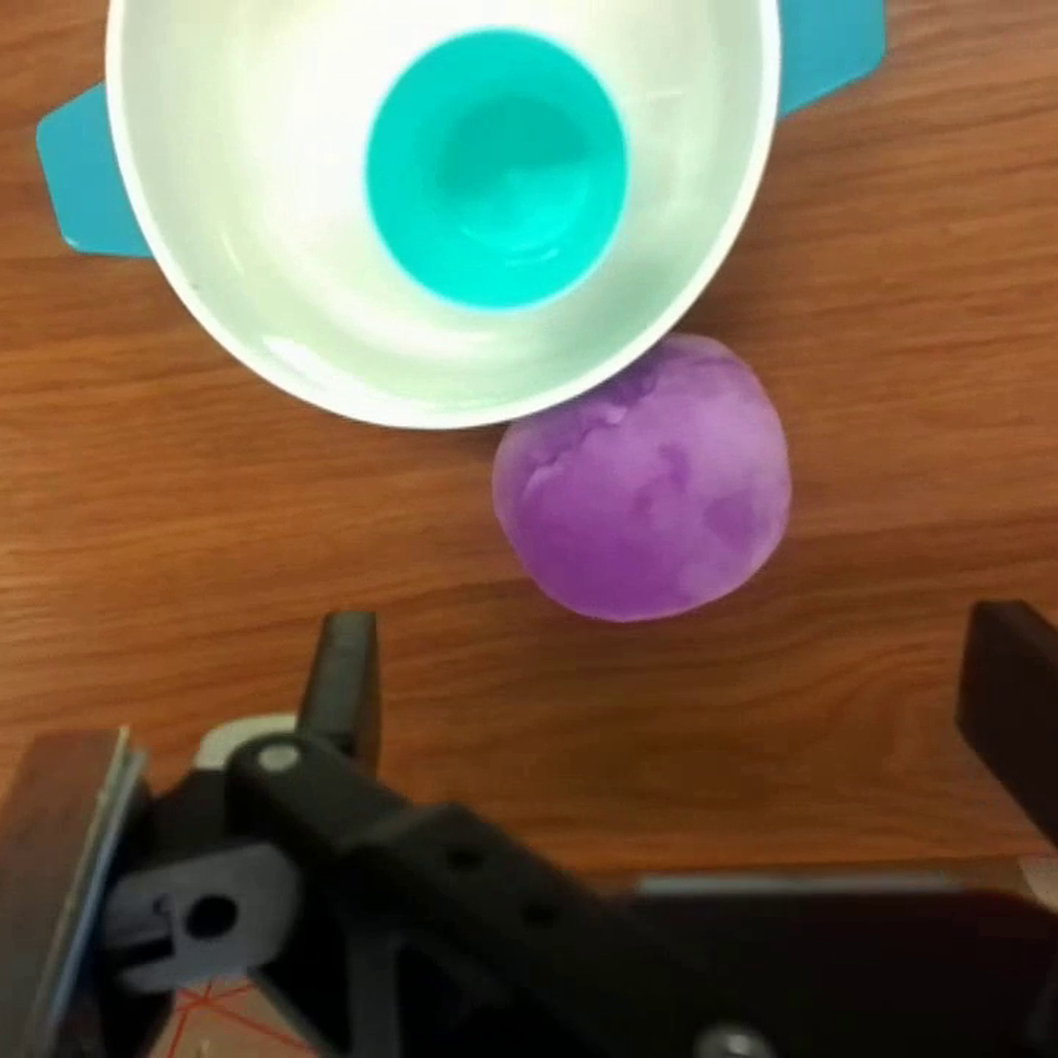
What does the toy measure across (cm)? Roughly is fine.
Approximately 6 centimeters

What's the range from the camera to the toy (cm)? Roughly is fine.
Approximately 22 centimeters

